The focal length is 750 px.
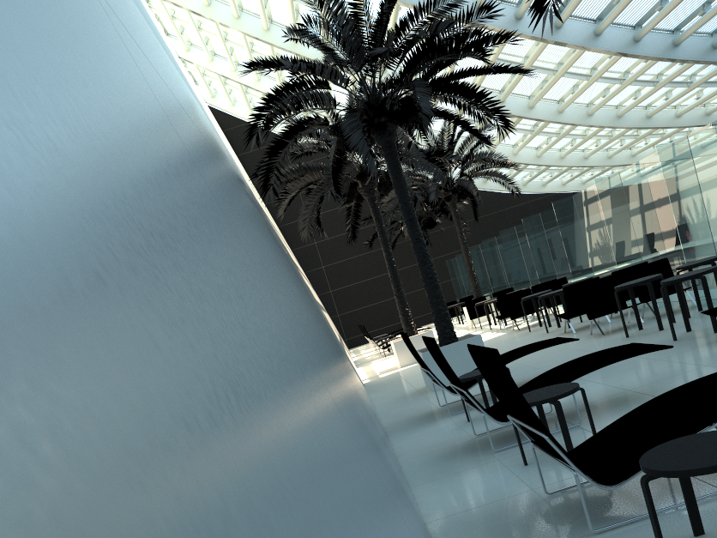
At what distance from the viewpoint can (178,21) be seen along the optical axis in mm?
28084

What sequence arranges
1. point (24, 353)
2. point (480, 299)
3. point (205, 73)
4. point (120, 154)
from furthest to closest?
1. point (205, 73)
2. point (480, 299)
3. point (120, 154)
4. point (24, 353)

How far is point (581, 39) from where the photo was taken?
1895cm

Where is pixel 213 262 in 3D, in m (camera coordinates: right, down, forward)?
(-0.33, -0.01, 1.75)

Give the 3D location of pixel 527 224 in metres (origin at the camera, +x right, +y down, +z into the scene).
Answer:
(4.57, -1.16, 20.69)

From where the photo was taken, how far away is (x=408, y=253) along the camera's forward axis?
37382 millimetres

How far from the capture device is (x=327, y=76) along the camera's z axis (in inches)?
468

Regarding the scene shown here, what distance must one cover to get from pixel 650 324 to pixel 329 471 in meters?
11.3

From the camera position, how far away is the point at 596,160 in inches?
1229

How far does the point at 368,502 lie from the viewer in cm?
200

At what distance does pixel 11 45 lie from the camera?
0.98m

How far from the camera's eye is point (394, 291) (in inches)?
724

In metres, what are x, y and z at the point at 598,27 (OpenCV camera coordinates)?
(5.59, -5.50, 18.70)

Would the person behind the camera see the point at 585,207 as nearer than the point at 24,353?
No

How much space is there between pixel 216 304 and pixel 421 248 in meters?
11.3

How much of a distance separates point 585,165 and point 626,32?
1256 cm

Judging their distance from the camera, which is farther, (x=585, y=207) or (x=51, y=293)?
(x=585, y=207)

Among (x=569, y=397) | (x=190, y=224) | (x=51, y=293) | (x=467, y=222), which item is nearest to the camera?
(x=51, y=293)

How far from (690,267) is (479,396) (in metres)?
3.83

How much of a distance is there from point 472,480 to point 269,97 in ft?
27.0

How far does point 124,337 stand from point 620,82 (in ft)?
76.6

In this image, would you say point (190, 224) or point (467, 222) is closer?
point (190, 224)

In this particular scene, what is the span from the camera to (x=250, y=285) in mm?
2371
